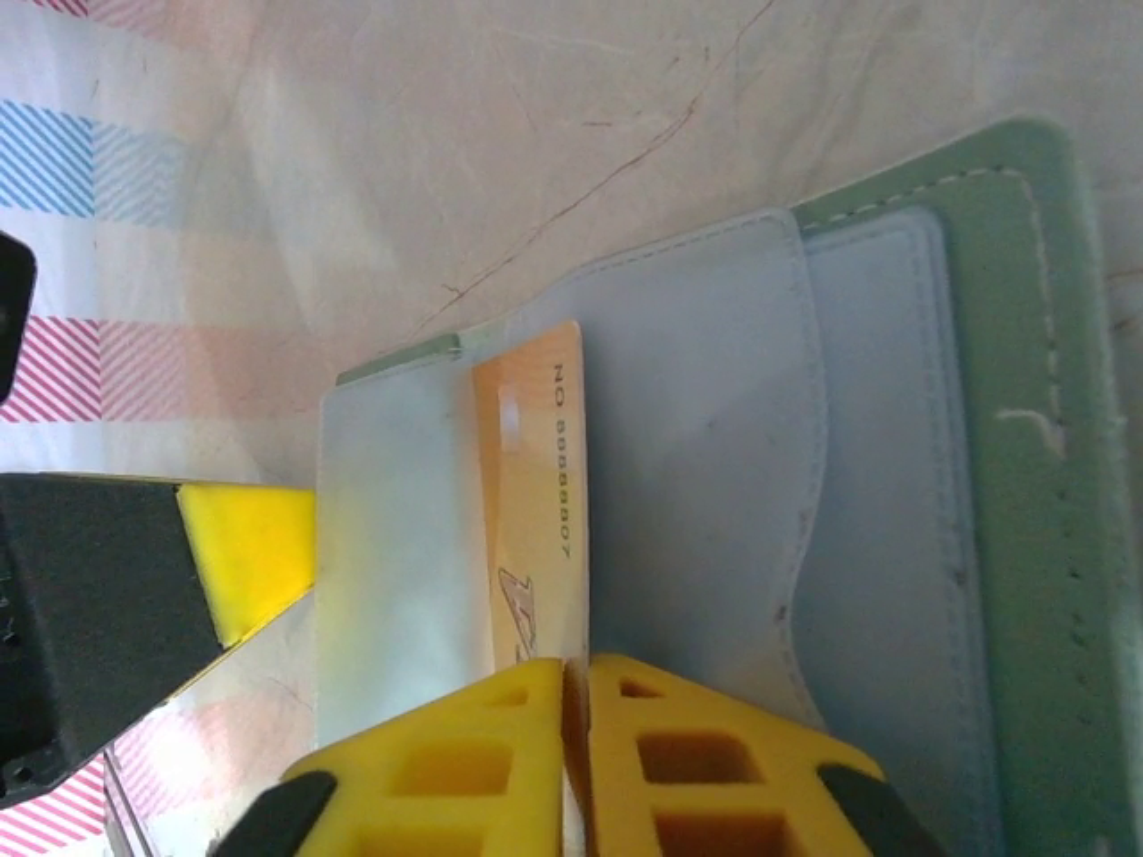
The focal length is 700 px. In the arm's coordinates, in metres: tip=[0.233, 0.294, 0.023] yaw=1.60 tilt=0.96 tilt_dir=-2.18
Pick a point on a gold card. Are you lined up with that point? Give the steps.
Gold card: at (531, 482)
Where the gripper would land, going straight down: (646, 675)
Gap right in the picture ≈ -0.014 m
Gap up in the picture ≈ 0.028 m
Picture right, in the arm's axes = (cos(yaw), sin(yaw)) = (cos(1.60), sin(1.60)) = (-0.029, 1.000)
Picture up, in the arm's axes = (-sin(yaw), cos(yaw)) = (-1.000, -0.029)
Move = gap right · picture right + gap up · picture up = -0.014 · (-0.029, 1.000) + 0.028 · (-1.000, -0.029) = (-0.028, -0.015) m
Target = tip + move = (0.233, 0.294) + (-0.028, -0.015) = (0.205, 0.279) m
Length of the move = √((-0.028)² + (-0.015)²) = 0.032 m
Lined up (within 0.02 m)? 0.032 ≥ 0.02, so no
